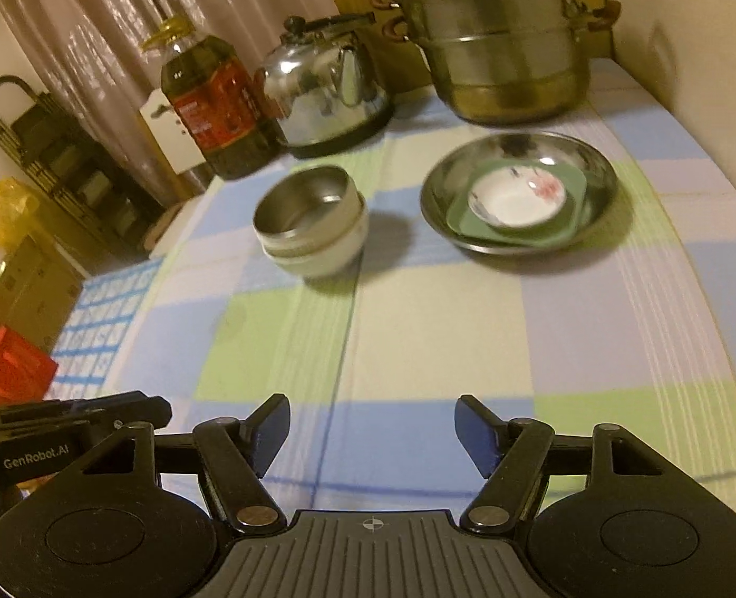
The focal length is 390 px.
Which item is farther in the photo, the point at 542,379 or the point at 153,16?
the point at 153,16

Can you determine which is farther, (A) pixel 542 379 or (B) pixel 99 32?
(B) pixel 99 32

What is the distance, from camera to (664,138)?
0.380 m

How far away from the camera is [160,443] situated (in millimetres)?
80

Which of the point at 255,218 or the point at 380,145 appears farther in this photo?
the point at 380,145

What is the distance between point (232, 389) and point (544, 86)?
542mm

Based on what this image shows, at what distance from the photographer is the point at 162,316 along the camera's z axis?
529 millimetres

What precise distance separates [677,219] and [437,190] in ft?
0.886

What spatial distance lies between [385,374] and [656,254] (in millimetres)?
279

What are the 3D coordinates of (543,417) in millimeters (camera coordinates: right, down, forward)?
(127, 85, 256)

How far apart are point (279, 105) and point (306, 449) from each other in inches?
21.64

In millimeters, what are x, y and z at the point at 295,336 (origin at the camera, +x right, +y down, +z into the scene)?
(-76, 39, 407)

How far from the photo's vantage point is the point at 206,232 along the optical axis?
2.090 ft

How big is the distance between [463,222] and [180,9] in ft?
5.479

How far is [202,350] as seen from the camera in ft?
1.464

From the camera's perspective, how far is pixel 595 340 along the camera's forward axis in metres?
0.275

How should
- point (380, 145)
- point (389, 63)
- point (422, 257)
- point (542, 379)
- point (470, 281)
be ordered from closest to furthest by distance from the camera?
point (542, 379) → point (470, 281) → point (422, 257) → point (380, 145) → point (389, 63)

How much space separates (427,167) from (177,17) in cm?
54.0

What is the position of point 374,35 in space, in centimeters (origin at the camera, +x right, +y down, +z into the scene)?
(1.1, -49.3, 61.8)

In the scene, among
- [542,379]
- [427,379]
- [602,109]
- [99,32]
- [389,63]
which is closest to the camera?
[542,379]

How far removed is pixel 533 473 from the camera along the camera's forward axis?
67mm

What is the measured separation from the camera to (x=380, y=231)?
1.514 feet

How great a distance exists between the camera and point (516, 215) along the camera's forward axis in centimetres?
38.7
